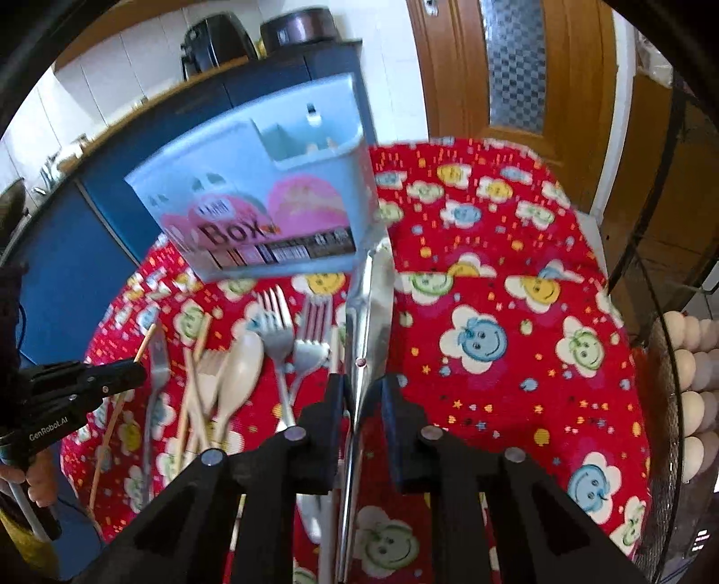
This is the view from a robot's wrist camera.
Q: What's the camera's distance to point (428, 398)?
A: 0.140 m
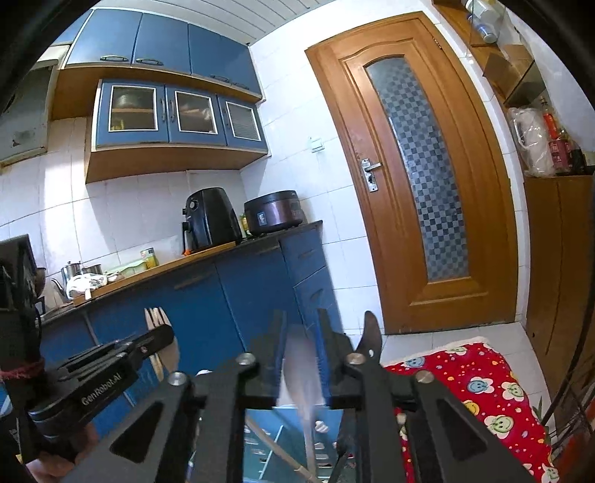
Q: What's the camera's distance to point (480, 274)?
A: 0.933 m
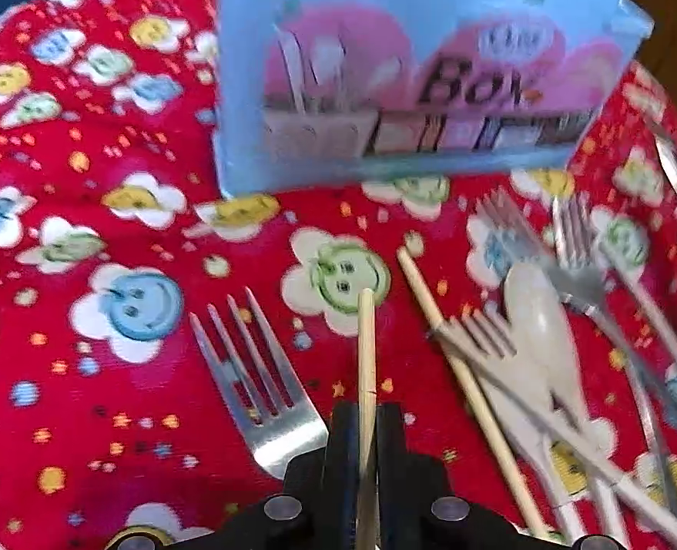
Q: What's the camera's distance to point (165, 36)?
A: 0.272 m
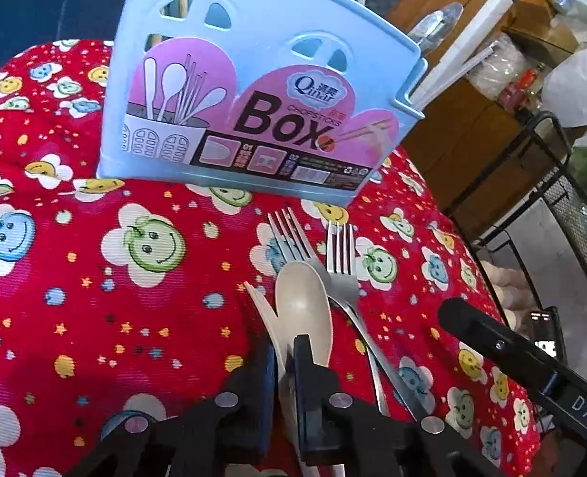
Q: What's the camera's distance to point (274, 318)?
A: 0.125 m
